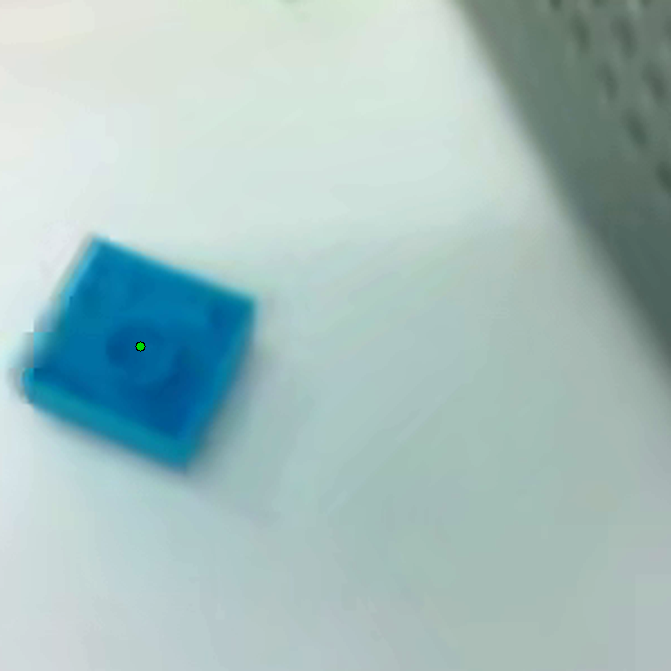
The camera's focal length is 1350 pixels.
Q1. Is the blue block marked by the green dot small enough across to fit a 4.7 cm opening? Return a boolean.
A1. true

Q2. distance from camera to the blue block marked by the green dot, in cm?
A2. 22.8 cm

